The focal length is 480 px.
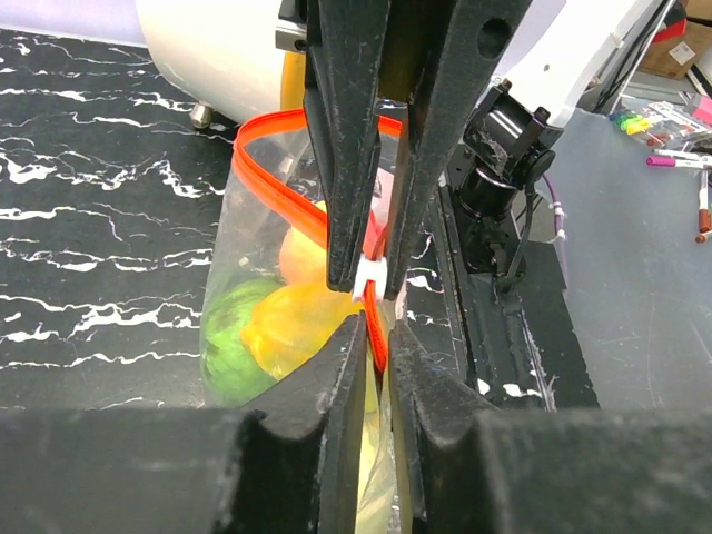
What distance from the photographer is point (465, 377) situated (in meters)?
0.44

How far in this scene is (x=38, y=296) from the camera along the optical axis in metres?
0.42

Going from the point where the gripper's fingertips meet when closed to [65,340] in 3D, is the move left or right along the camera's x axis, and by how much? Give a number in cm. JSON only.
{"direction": "left", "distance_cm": 24.1}

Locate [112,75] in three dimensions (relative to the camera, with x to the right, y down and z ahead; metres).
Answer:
(-0.292, -0.231, 0.594)

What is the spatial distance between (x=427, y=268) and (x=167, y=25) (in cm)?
33.4

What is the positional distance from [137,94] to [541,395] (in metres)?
0.56

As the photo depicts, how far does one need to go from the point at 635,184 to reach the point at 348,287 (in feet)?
2.13

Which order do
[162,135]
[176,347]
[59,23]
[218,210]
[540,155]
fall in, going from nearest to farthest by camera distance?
[176,347], [540,155], [218,210], [162,135], [59,23]

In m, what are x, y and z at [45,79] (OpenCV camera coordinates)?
(-0.357, -0.216, 0.570)

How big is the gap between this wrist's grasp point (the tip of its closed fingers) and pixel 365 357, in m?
0.02

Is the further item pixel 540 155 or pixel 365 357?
pixel 540 155

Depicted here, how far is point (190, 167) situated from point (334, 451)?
1.672ft

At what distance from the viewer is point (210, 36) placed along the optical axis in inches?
16.54

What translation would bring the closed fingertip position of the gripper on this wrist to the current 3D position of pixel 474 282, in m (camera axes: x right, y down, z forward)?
(0.119, -0.004, 0.353)

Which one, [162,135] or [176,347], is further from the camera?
[162,135]

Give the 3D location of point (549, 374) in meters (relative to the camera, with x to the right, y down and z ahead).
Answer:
(0.185, 0.103, 0.449)

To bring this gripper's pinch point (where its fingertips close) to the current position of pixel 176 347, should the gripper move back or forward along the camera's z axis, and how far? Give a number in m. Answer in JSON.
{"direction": "forward", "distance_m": 0.260}

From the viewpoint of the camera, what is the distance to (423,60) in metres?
0.14

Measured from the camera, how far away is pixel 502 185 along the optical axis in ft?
1.64

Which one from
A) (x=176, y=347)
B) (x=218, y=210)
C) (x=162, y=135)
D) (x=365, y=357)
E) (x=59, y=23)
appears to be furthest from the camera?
(x=59, y=23)

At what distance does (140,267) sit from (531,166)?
0.38 metres

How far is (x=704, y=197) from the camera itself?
65.3 centimetres

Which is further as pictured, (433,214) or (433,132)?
(433,214)

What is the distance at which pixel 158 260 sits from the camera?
456mm

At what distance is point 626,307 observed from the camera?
0.52 metres

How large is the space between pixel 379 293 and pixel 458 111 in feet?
0.19

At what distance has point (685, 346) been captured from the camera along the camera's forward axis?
1.645ft
